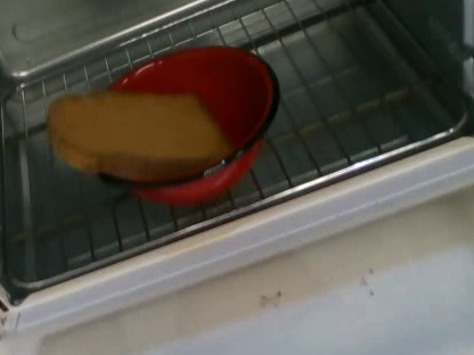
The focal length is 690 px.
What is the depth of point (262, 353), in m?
0.50
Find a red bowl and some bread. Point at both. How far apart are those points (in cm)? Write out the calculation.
Red bowl: at (236, 85), depth ≈ 55.1 cm
Bread: at (138, 137), depth ≈ 50.7 cm
Offset in the image plane ≈ 8.9 cm
Depth offset = 55.1 - 50.7 = 4.4 cm
Straight-line distance = √(offset in the image plane² + depth offset²) = √(8.9² + 4.4²) = 9.9 cm
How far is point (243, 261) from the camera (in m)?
0.49
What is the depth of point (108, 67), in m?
0.71
